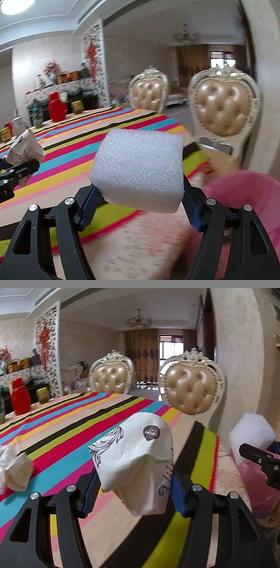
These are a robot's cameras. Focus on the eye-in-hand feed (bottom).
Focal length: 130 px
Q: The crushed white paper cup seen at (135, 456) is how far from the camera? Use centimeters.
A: It's about 8.2 cm away.
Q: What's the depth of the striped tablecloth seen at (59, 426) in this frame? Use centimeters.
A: 43.8 cm from the camera.
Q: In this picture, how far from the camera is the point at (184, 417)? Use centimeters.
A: It's about 50.0 cm away.
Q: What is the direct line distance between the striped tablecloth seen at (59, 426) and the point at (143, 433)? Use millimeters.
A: roughly 459 mm
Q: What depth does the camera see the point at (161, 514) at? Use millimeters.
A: 169 mm, roughly.
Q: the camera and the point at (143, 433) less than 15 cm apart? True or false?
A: true
